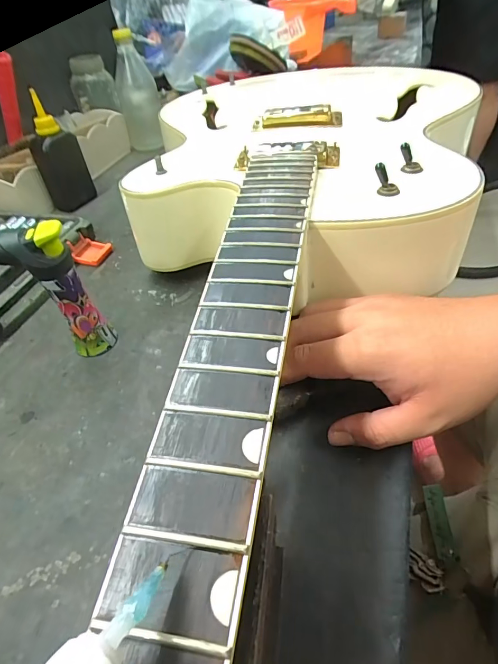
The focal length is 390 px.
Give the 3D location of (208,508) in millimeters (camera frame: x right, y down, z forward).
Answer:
(-15, 65, 144)

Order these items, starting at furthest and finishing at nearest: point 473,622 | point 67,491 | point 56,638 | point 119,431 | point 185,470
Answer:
point 473,622, point 119,431, point 67,491, point 56,638, point 185,470

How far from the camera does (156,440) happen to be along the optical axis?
0.166 meters

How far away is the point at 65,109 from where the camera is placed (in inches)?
24.88

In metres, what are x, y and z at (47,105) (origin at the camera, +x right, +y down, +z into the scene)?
(-0.319, -0.359, 0.620)

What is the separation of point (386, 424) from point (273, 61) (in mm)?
782

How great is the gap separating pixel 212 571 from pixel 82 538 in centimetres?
15.2

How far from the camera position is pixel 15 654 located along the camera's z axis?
0.205 m

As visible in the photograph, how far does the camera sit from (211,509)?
0.144 m

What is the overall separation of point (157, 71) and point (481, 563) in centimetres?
99.8

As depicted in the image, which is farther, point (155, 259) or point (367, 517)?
point (155, 259)

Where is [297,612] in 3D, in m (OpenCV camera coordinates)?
(0.025, 0.145, 0.201)

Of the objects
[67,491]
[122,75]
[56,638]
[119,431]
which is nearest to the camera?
[56,638]

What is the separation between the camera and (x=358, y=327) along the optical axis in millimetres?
252

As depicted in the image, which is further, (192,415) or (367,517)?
(367,517)

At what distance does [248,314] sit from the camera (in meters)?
0.210

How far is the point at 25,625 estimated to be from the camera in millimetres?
213

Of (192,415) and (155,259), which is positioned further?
(155,259)

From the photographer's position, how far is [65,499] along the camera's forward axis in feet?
0.856

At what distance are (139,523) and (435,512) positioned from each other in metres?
0.383

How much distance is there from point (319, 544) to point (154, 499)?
0.412 feet

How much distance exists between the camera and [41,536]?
0.245 metres

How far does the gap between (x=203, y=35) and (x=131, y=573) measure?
964mm
